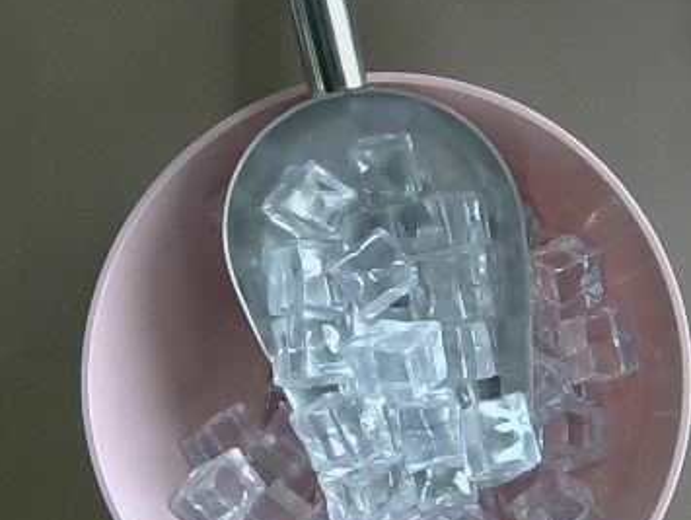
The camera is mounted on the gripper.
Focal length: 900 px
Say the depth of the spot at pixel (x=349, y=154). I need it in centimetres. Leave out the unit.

30.1

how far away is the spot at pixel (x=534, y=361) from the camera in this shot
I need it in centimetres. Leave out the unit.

31.9

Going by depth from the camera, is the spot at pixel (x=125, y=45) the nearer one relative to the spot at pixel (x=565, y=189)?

no

